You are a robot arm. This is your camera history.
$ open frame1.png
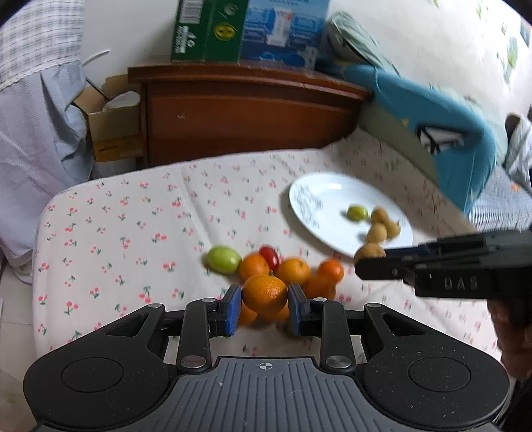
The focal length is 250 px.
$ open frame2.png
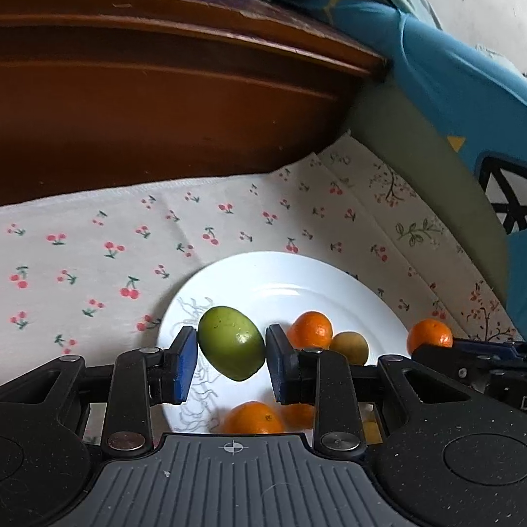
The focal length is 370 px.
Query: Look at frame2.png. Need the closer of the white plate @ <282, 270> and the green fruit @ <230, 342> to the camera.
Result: green fruit
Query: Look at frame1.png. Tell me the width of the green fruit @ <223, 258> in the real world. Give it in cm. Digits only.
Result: 3.6
